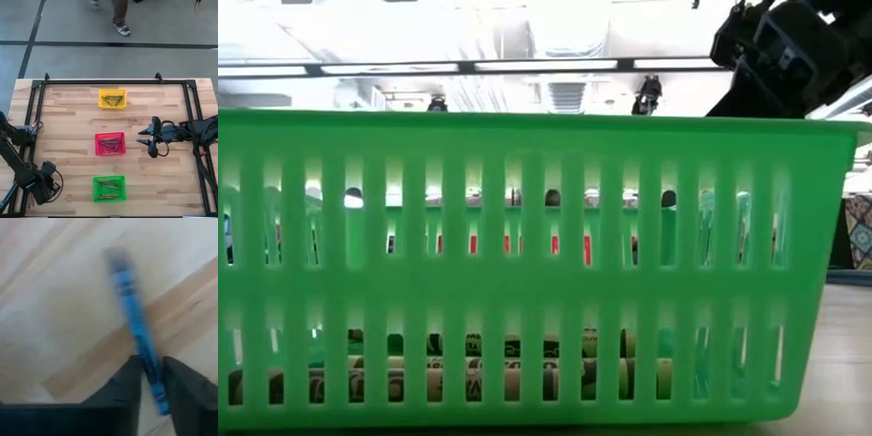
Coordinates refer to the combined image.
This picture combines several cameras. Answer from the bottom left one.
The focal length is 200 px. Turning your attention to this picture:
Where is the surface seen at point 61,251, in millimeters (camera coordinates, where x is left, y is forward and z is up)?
(22, 98, 36)

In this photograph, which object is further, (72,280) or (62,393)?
(62,393)

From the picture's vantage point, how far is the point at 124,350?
107 mm

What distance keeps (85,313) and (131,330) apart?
0.03 m

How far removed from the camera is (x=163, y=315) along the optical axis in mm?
98

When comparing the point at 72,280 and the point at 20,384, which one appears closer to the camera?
the point at 72,280

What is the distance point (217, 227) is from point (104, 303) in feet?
0.21

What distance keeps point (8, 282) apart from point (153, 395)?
96 millimetres

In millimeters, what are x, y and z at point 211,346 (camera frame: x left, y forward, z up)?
(-54, 97, -10)

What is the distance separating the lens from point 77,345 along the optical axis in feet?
0.36

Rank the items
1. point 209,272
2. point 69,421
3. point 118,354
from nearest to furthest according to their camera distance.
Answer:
1. point 69,421
2. point 209,272
3. point 118,354

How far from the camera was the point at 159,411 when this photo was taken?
106mm

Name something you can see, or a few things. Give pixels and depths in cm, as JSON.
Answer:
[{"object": "blue crayon", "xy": [132, 308], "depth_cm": 9.5}]

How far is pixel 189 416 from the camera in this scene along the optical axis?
0.06m

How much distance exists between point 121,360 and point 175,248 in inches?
2.49

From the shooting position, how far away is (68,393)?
0.12 m

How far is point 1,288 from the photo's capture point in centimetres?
10.9

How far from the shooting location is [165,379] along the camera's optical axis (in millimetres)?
95
